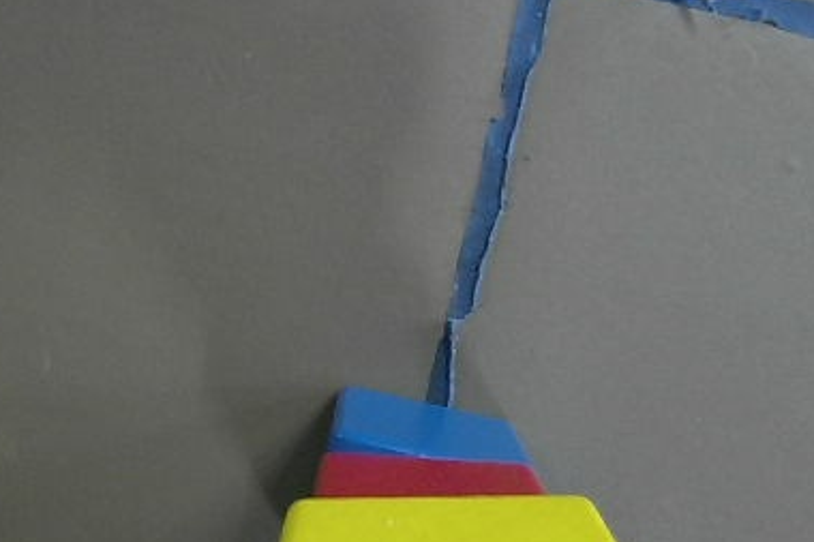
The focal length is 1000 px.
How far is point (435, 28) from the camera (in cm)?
27.9
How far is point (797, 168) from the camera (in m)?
0.282
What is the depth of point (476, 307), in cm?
28.1
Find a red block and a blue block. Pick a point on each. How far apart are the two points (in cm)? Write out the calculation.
Red block: at (348, 476), depth ~ 21.6 cm
Blue block: at (375, 423), depth ~ 25.1 cm
Offset in the image plane ~ 0.7 cm
Depth offset = 25.1 - 21.6 = 3.5 cm
Straight-line distance = sqrt(offset in the image plane**2 + depth offset**2) = sqrt(0.7**2 + 3.5**2) = 3.6 cm
